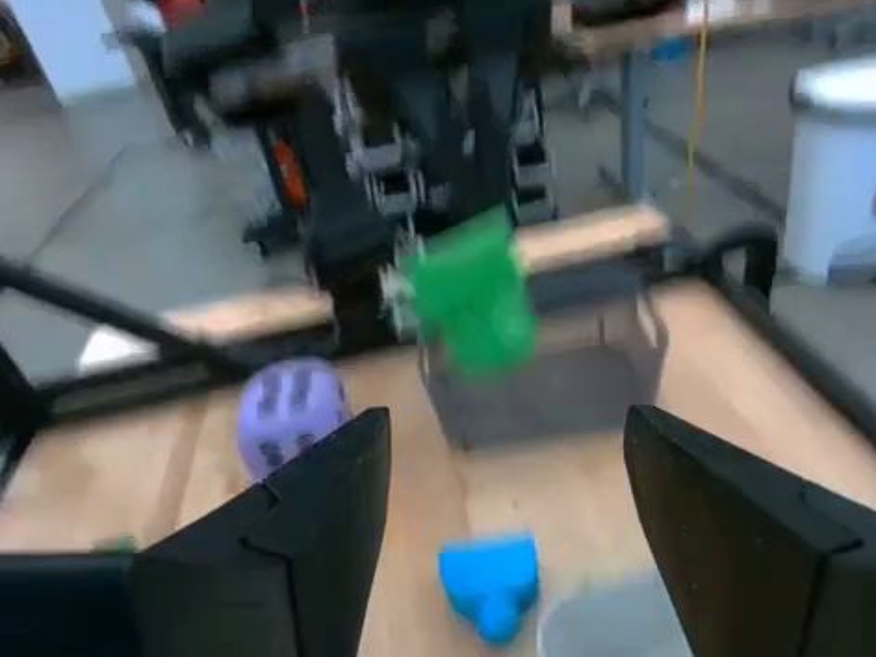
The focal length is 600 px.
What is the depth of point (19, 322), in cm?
257.5
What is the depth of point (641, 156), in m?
2.525
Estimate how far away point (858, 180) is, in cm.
174.7
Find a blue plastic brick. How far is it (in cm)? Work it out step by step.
Location: (489, 570)
Endpoints: (448, 596), (537, 587)
Apparent size = sqrt((537 - 448)^2 + (596 - 587)^2) = 89 px
Physical size: about 5.5 cm
Depth = focal length * physical size / apparent size = 600 * 5.5 / 89 = 37.1 cm
